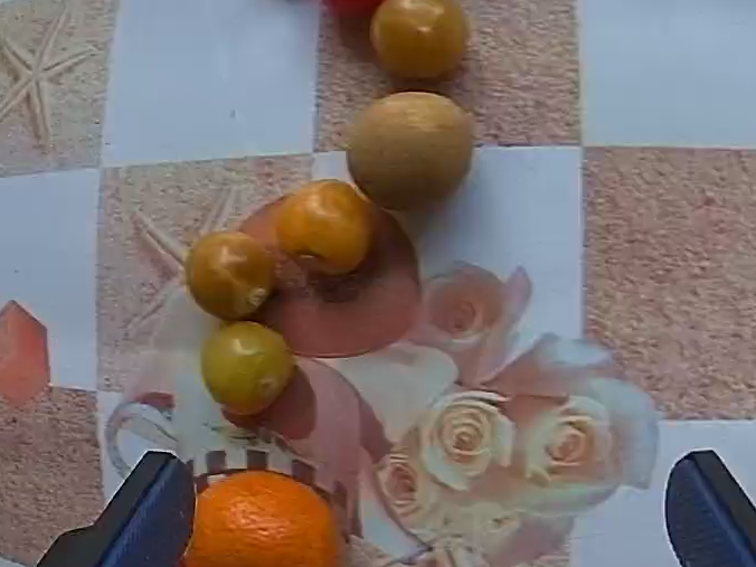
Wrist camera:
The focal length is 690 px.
With left and right reversed by mistake, which of the orange @ <266, 548> or the tan fruit @ <409, 149> would be picked as 'the one on the left'?
A. the tan fruit
B. the orange
=> A
If your eyes travel down the frame, which of the tan fruit @ <409, 149> or the orange @ <266, 548> is the final one they meet?
A. the tan fruit
B. the orange
=> B
Which way would you flick the orange @ <266, 548>, left or right from the camera's view, to shrink its gap to the tan fruit @ <409, 149>?
A. right
B. left
=> A
